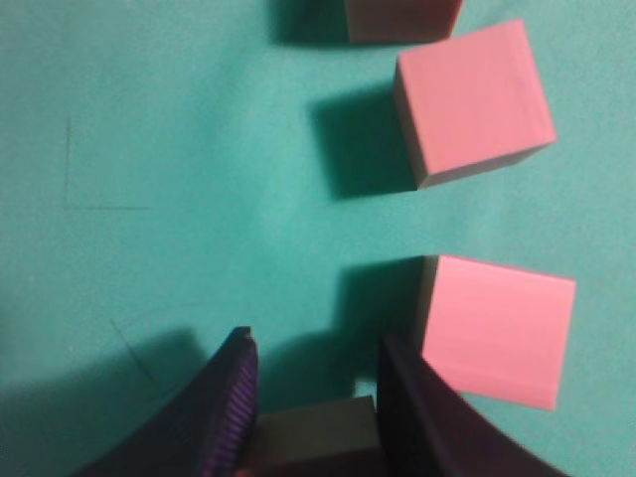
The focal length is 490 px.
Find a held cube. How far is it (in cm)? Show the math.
Position in the image: (317, 439)
Endpoints: (253, 436), (378, 436)
Size in pixels = 378 − 253 = 125 px
Actual size ≈ 2.8 cm
Distance from the camera = focal length × actual size / size in pixels = 490 × 2.8 / 125 = 11.0 cm
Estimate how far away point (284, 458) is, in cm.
9.6
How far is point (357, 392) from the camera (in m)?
0.140
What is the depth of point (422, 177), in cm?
12.7
